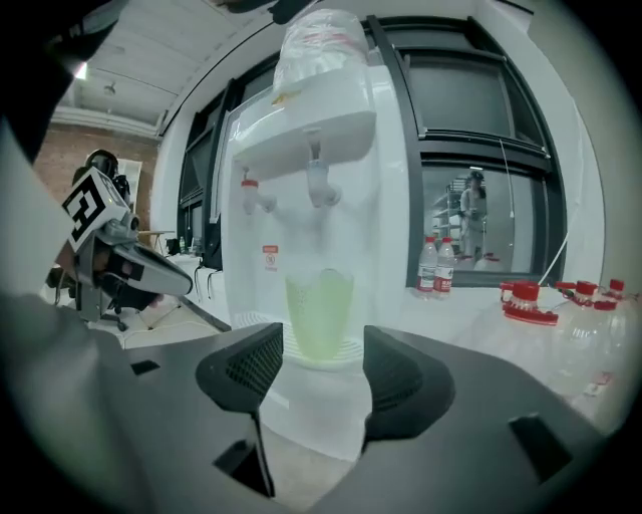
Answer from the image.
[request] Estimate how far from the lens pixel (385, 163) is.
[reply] 5.6 inches
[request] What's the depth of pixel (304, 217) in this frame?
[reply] 8.7 inches
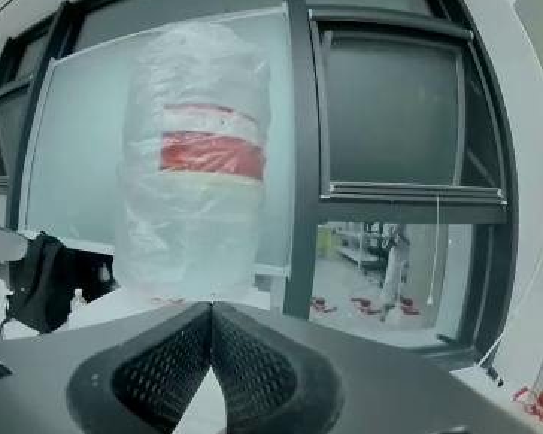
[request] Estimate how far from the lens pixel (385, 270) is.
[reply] 52.2 inches
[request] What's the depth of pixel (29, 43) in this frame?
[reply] 39.3 inches
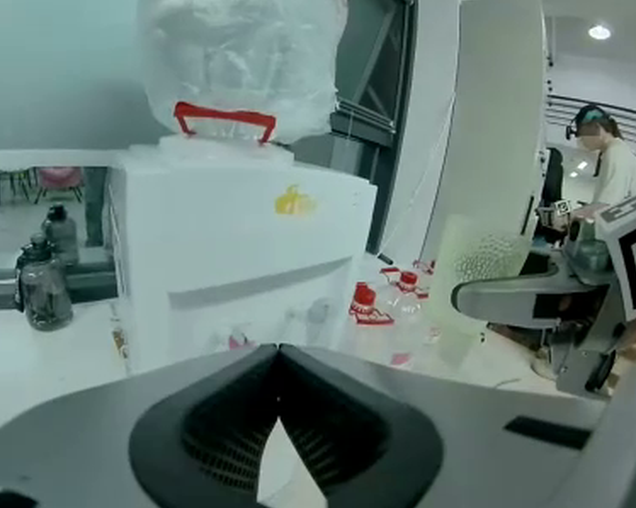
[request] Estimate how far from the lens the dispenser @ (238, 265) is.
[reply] 8.6 inches
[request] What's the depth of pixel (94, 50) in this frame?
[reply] 15.5 inches
